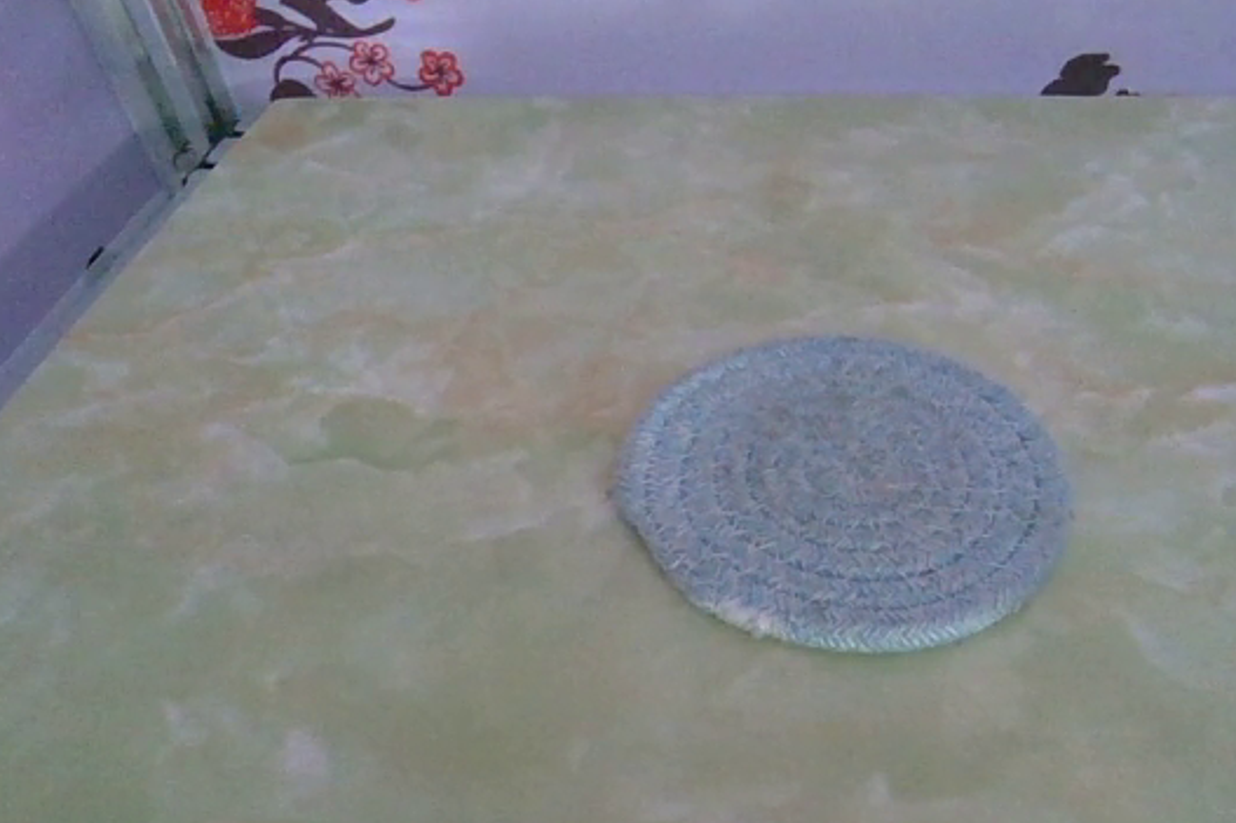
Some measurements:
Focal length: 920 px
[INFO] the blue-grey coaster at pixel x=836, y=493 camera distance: 226 mm.
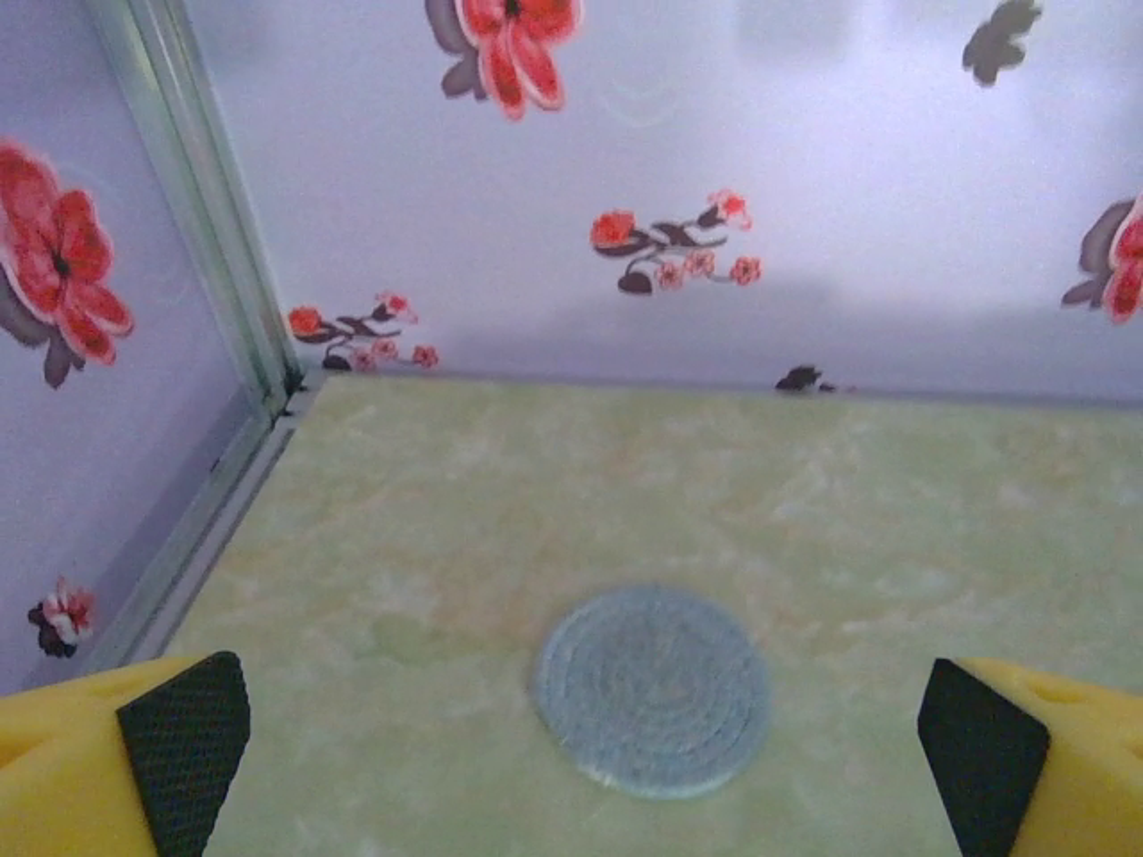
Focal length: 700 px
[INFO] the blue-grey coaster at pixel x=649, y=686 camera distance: 328 mm.
